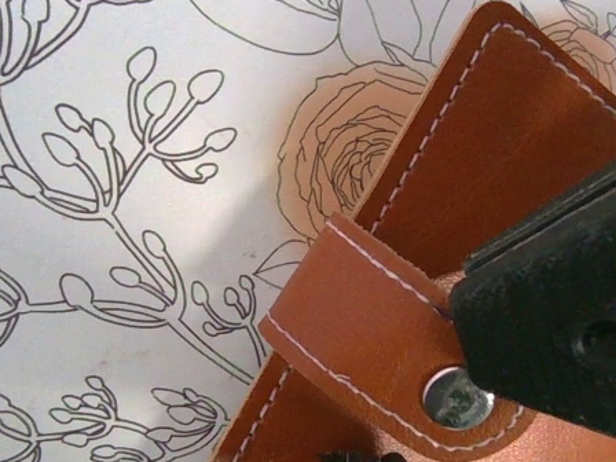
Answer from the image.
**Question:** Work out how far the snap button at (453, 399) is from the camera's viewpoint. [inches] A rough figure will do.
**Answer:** 3 in

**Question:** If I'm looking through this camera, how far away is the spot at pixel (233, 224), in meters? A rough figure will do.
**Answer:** 0.10 m

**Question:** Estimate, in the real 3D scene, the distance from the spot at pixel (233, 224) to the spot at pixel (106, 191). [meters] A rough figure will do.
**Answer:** 0.02 m

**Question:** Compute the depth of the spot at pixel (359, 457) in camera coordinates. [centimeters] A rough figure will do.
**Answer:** 9 cm

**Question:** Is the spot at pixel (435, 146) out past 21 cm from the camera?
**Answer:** no

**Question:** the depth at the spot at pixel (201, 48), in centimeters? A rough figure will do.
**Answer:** 10 cm

